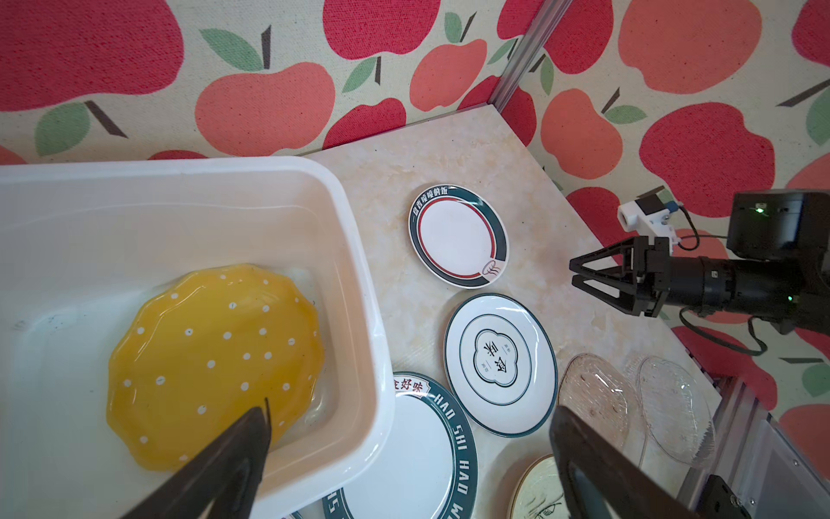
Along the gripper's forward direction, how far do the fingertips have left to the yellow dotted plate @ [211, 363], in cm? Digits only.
16.5
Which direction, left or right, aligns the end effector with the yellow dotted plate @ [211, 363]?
left
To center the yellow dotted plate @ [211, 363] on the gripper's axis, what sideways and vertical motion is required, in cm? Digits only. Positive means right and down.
-20.4, 14.5
